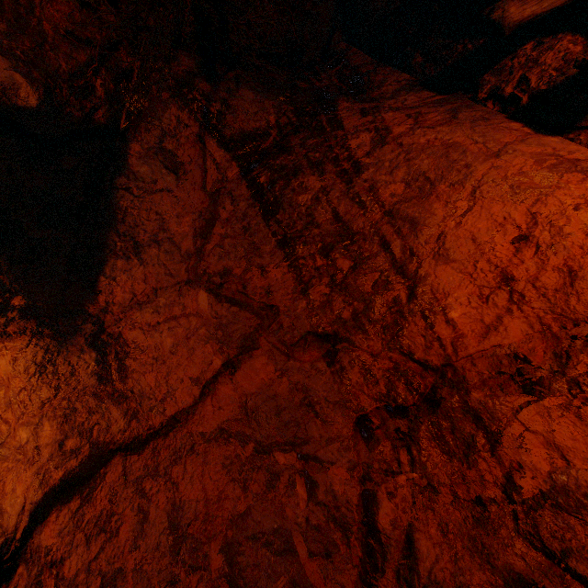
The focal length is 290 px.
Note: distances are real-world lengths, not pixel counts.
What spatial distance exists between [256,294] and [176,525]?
4.34ft

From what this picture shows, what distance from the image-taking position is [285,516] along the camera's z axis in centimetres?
144

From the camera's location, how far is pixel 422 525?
3.92 feet

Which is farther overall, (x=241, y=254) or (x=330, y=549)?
(x=241, y=254)

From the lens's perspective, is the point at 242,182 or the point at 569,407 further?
the point at 242,182

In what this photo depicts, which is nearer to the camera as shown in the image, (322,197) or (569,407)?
(569,407)

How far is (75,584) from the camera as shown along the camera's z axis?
1.49 m

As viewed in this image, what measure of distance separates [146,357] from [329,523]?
4.90 feet

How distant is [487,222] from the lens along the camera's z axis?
1386mm

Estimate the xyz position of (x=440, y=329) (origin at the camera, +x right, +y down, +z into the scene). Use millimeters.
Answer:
(672, 162, 1349)

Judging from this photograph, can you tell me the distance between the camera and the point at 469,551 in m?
1.09

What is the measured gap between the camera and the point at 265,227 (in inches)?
77.3

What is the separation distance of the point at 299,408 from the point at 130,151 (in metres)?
2.45

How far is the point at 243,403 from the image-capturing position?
1655 mm

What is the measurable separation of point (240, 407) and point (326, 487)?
60cm

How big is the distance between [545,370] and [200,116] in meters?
2.55

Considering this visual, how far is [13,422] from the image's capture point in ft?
6.53

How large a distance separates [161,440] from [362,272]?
156 centimetres

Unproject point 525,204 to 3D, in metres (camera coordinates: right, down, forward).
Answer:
(1.04, -0.40, 1.32)

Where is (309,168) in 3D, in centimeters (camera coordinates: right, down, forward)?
(10, -85, 198)

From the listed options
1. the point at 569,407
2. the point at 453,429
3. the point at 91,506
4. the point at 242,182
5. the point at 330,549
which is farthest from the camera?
the point at 242,182

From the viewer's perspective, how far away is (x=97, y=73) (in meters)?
2.13

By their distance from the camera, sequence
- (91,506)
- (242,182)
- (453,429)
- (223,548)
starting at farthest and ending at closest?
(242,182)
(91,506)
(223,548)
(453,429)
